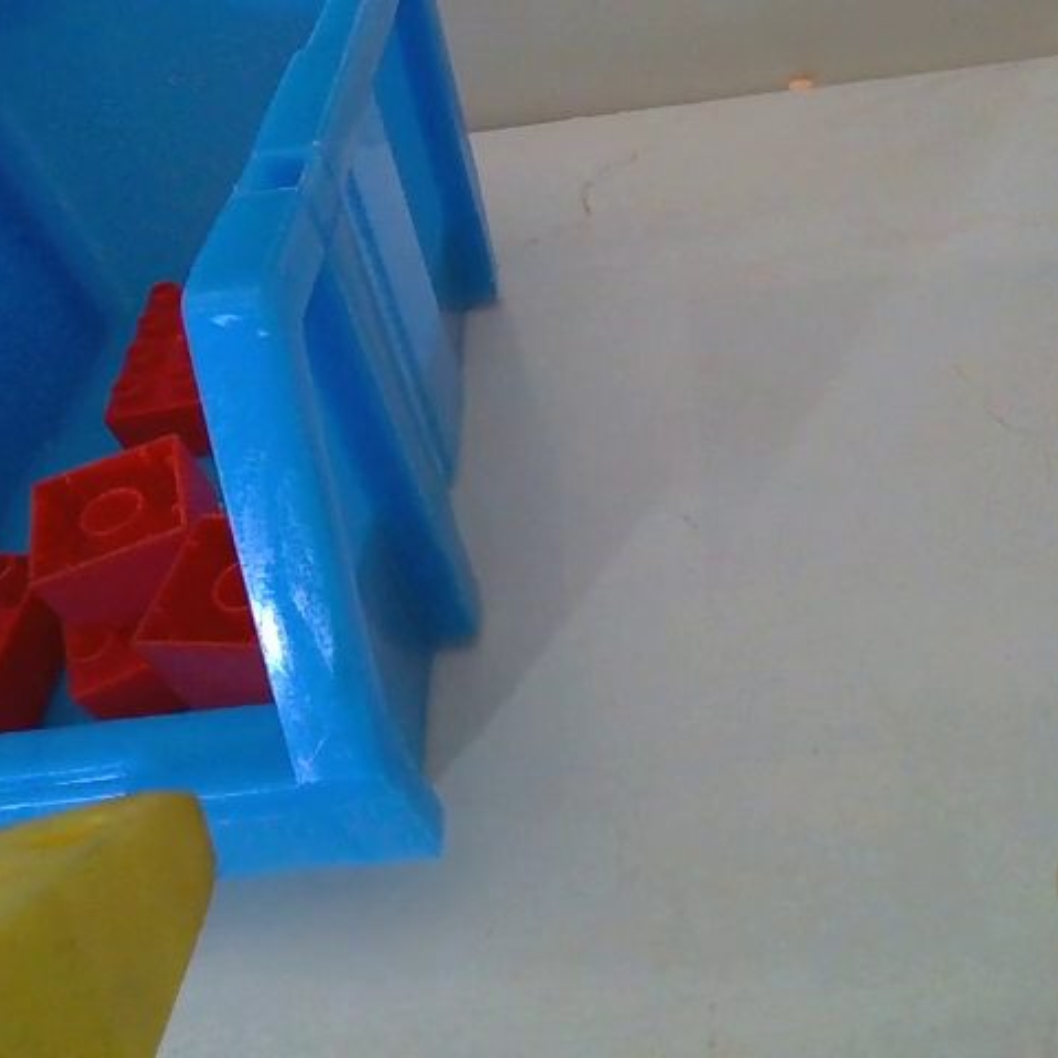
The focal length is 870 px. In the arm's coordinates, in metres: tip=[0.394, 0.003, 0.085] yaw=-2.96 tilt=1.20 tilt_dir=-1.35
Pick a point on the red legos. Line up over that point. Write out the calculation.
Red legos: pixel (113, 530)
Where the gripper would land: (678, 1007)
Offset right in the picture ~ -0.111 m
Offset up in the picture ~ 0.079 m
Picture right, in the arm's axes = (cos(yaw), sin(yaw)) = (cos(-2.96), sin(-2.96)) = (-0.984, -0.181)
Picture up, in the arm's axes = (-sin(yaw), cos(yaw)) = (0.181, -0.984)
Move = offset right * picture right + offset up * picture up = -0.111 * (-0.984, -0.181) + 0.079 * (0.181, -0.984) = (0.124, -0.058) m
New position = tip + move = (0.394, 0.003) + (0.124, -0.058) = (0.518, -0.055) m
Distance to move = sqrt(0.124**2 + (-0.058)**2) = 0.137 m
Lined up to begin with (within 0.02 m)? 0.137 >= 0.02, so no
